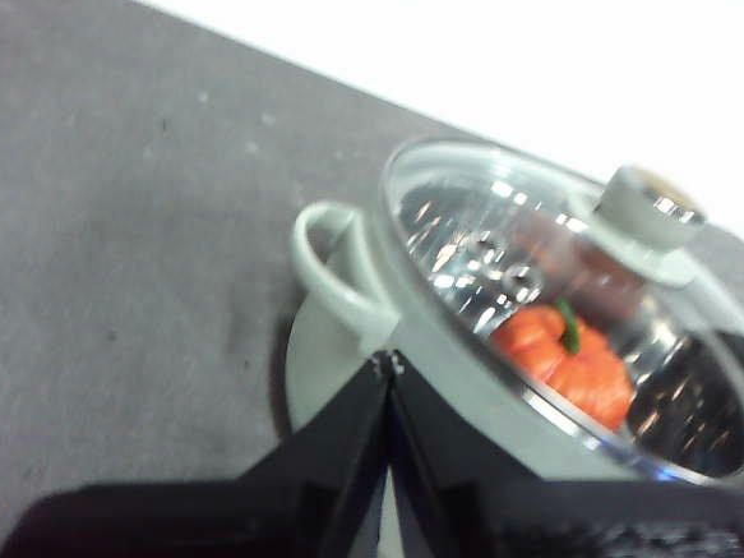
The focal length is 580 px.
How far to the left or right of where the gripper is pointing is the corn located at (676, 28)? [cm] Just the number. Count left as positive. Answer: can't see any corn
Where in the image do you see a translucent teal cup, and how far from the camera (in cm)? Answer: can't see any translucent teal cup
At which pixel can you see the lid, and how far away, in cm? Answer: (569, 316), 31.1 centimetres
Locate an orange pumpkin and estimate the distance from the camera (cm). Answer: (563, 359), 29.8 centimetres
